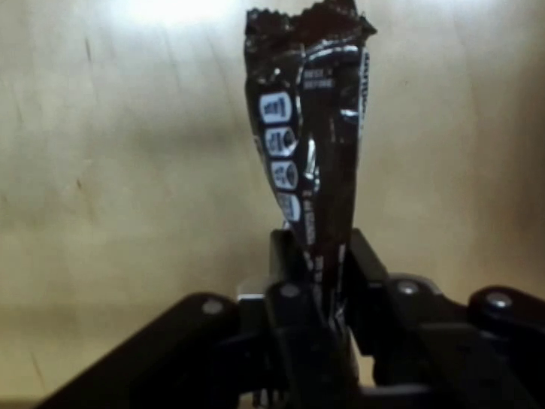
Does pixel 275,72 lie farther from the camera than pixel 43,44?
No
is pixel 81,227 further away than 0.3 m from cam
No
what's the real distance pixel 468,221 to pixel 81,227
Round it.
0.16 m
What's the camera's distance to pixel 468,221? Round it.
0.22 m
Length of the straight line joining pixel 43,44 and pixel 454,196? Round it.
0.17 m
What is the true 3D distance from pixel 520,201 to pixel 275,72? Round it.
0.13 m
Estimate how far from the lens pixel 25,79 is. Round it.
0.21 m
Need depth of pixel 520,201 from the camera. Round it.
0.22 m
